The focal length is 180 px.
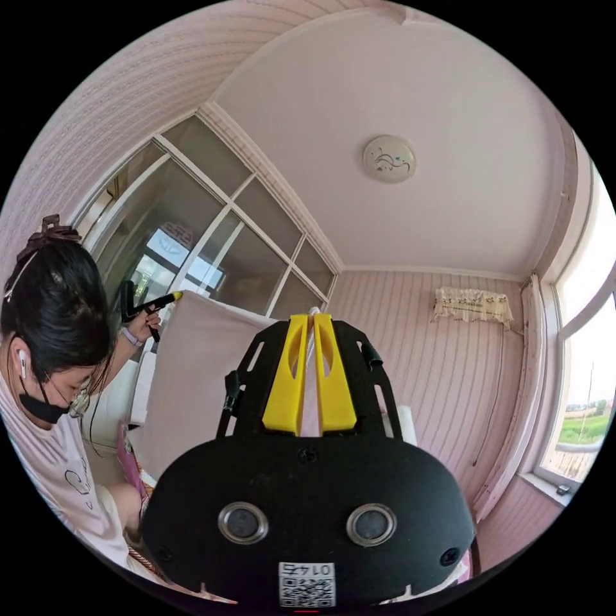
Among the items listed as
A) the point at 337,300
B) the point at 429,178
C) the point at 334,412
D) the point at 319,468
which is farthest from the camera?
the point at 337,300

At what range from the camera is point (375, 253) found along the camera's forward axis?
103.46 inches

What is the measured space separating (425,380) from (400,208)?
2.087 metres

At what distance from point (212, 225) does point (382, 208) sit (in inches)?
73.91

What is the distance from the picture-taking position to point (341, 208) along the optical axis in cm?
202.1

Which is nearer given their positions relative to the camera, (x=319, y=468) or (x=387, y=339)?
(x=319, y=468)

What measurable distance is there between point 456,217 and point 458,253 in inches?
25.76

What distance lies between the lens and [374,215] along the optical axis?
1942mm

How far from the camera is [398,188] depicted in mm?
1470

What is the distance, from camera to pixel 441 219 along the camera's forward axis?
5.096 ft

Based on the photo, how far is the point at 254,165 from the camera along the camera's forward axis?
157.4 centimetres

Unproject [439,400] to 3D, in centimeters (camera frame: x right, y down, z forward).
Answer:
(159.1, 103.2, 167.2)

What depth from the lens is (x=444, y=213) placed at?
1.471 meters

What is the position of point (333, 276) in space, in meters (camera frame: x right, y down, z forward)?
(0.498, -0.725, 3.356)

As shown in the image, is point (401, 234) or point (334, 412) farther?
point (401, 234)

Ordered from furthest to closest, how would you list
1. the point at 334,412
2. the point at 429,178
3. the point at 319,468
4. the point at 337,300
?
the point at 337,300 > the point at 429,178 > the point at 334,412 > the point at 319,468

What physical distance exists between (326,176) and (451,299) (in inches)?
86.64

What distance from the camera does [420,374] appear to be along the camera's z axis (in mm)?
1945

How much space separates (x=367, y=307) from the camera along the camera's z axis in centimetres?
278.9

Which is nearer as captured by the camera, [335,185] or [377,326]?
[335,185]

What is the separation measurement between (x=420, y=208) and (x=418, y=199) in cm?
11.8

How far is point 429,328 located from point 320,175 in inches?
92.66

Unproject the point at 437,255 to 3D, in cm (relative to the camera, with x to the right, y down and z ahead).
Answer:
(188.2, -85.5, 211.6)
